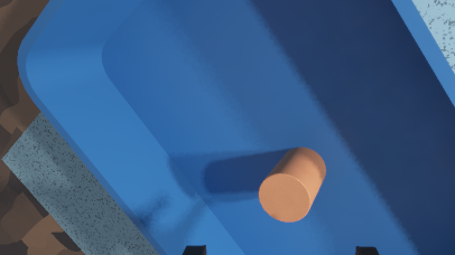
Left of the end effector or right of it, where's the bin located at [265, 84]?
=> Left
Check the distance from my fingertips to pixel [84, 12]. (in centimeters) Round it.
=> 17 centimetres
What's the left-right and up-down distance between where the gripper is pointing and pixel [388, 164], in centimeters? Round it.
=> 7 centimetres to the right and 1 centimetre up
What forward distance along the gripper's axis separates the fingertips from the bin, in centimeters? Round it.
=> 10 centimetres
